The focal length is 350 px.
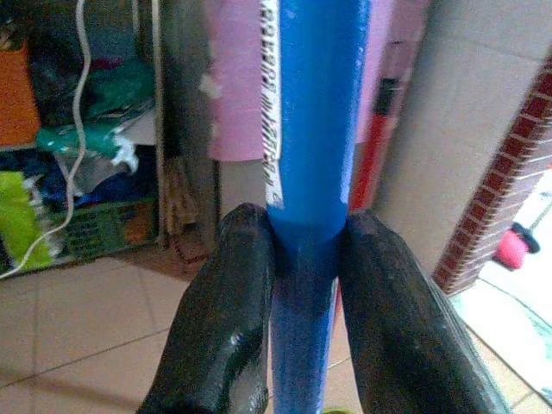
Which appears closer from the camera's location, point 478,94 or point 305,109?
point 305,109

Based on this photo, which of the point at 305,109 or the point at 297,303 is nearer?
the point at 305,109

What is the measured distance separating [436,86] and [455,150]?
0.194m

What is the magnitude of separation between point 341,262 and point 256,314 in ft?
0.113

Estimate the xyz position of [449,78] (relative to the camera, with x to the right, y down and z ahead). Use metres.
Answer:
(0.482, -0.347, 0.966)

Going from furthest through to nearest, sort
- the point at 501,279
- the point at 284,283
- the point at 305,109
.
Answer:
the point at 501,279 > the point at 284,283 > the point at 305,109

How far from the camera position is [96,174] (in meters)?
1.001

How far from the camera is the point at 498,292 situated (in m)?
1.172

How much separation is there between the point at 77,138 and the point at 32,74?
158 millimetres

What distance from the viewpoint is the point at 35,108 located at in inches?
31.68

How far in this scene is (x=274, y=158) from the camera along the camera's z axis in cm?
7.4

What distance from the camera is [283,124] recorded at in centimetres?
6.9

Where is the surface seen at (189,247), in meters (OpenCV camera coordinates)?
(-0.294, 0.150, 1.168)

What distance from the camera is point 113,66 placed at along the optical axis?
43.13 inches

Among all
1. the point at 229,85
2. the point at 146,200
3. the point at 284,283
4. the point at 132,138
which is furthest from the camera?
the point at 146,200

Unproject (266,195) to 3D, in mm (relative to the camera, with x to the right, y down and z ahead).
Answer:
(-2, -2, 81)

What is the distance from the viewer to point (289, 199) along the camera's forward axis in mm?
76

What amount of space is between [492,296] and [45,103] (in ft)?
4.673

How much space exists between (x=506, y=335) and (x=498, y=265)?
0.313 m

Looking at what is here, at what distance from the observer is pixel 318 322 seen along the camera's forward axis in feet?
0.328

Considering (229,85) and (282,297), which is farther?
(229,85)

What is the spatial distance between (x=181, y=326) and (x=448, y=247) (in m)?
1.156

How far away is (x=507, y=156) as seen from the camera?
866 mm
